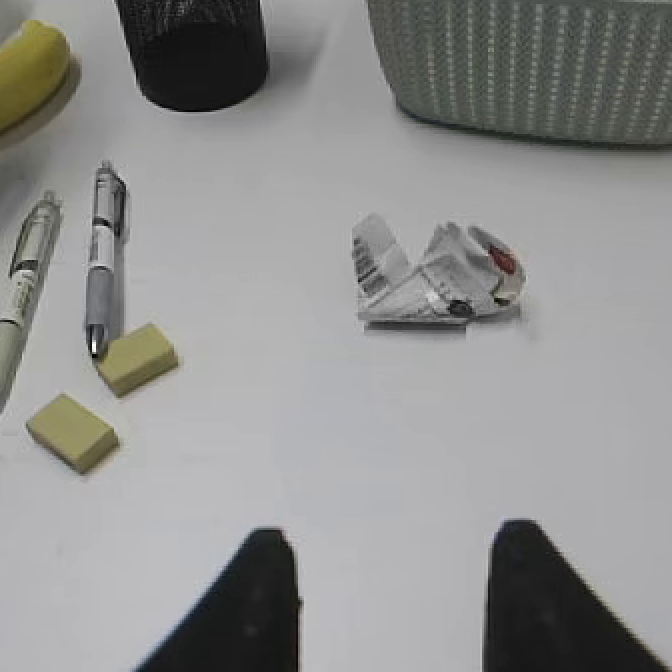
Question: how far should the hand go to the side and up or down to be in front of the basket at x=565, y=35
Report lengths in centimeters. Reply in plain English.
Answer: Approximately 8.5 cm to the right and 3.8 cm up.

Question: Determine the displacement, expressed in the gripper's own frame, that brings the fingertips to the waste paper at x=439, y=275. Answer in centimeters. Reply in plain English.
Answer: The TCP reaches the waste paper at x=439, y=275 after a tool-frame translation of 2.4 cm to the right, 5.6 cm down and 31.7 cm forward.

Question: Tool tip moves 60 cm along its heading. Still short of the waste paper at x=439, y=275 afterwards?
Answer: No

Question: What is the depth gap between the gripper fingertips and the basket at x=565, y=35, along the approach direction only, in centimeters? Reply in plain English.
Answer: 38.4 cm or so.

